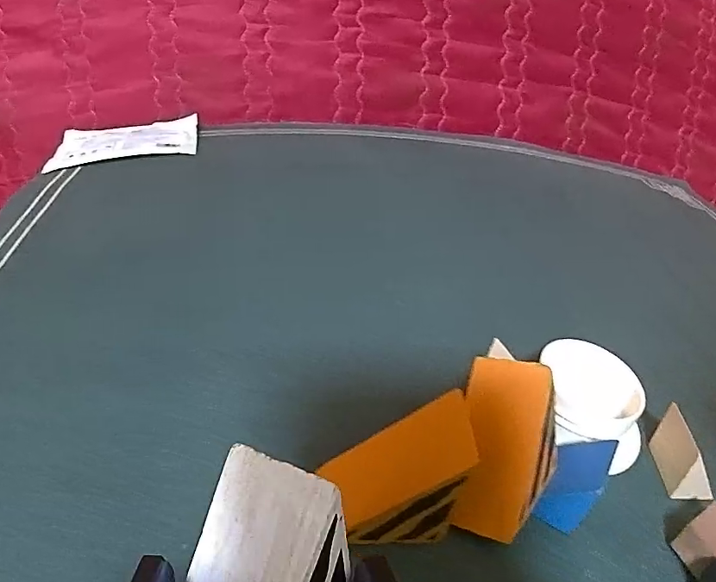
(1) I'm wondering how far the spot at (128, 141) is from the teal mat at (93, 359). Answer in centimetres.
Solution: 33.2 cm
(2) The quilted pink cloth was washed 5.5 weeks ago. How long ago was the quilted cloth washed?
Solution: 5.5 weeks ago
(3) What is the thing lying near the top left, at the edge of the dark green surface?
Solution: A slim white packet
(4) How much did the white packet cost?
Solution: I can't tell its price from the photo.
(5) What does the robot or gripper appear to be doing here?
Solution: It seems to be picking up or moving a block with a pale top on a table with other blocks.
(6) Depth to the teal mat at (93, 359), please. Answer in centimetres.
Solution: 21.6 cm
